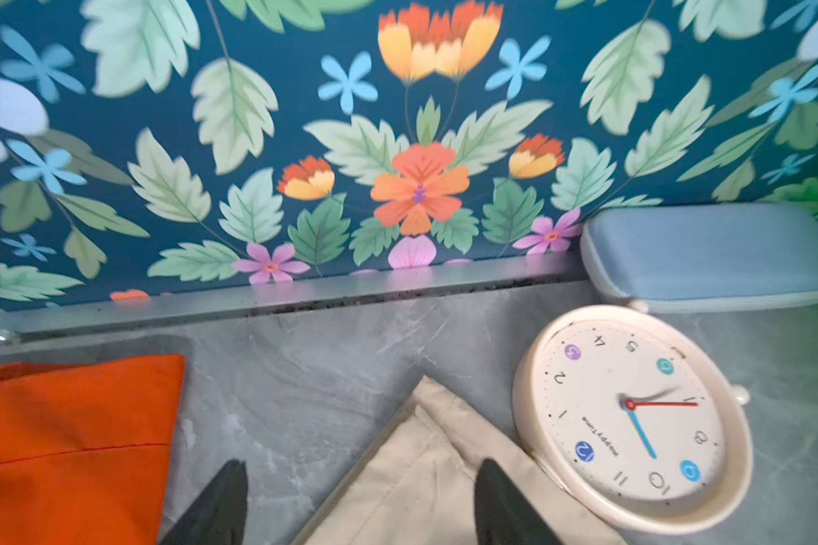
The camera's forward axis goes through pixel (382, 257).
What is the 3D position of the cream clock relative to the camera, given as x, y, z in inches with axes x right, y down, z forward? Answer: (6.5, 3.4, 9.2)
